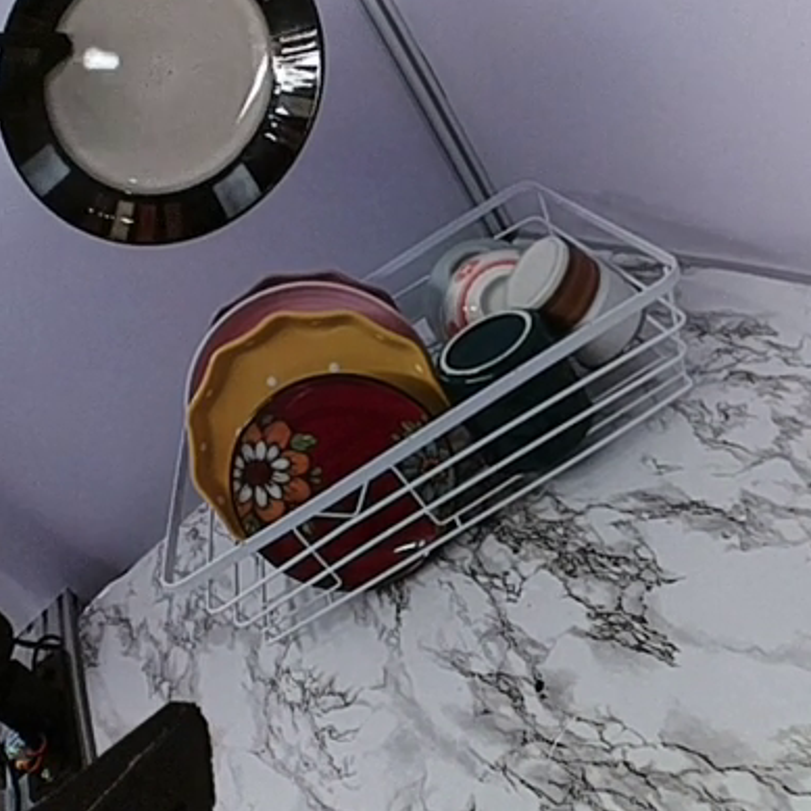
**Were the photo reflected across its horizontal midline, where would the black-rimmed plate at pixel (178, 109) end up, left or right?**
Left

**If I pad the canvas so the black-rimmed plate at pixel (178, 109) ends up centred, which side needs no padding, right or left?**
Right

